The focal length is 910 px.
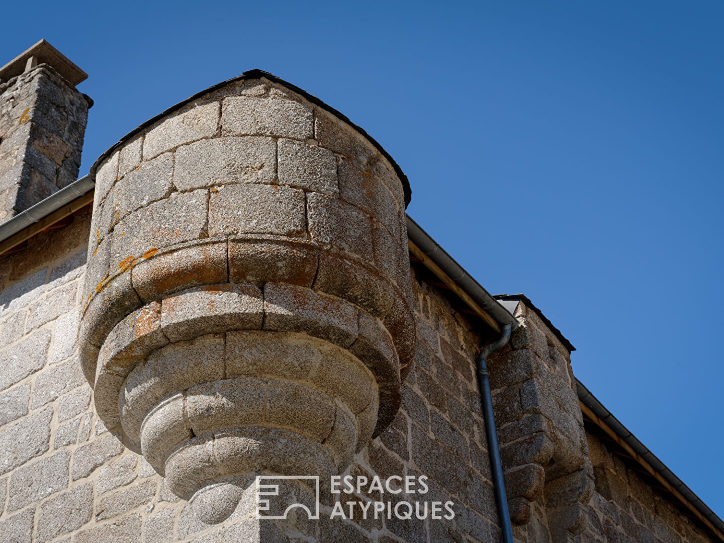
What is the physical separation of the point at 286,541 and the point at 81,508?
1287 millimetres

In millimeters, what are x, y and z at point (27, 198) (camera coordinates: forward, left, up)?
(6440, 2380, 517)

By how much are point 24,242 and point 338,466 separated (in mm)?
2697

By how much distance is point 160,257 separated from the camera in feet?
10.5

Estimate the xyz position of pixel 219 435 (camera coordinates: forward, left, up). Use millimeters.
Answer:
(3081, 483, -556)

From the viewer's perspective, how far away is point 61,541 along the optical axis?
3.81 meters

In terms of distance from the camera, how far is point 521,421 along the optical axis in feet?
17.7

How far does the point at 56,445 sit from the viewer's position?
13.7ft

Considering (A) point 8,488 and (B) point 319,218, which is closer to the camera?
(B) point 319,218

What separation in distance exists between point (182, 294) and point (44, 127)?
4321 millimetres

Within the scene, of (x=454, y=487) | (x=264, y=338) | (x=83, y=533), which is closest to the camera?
(x=264, y=338)

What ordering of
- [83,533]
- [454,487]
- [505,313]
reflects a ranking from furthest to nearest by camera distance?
1. [505,313]
2. [454,487]
3. [83,533]

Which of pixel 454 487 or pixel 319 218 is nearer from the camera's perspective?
pixel 319 218

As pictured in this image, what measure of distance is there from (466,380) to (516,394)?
317mm

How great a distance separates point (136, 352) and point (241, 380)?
1.33 feet

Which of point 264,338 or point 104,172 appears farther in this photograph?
point 104,172

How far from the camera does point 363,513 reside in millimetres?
3893

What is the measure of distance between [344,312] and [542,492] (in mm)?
2760

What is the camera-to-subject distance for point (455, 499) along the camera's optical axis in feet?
15.4

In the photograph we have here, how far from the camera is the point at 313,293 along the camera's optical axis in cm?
321

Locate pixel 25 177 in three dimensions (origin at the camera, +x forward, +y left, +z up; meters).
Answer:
(6.50, 2.42, 0.67)

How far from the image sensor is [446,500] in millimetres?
4613

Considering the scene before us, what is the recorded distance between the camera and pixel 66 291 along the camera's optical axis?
4.70m
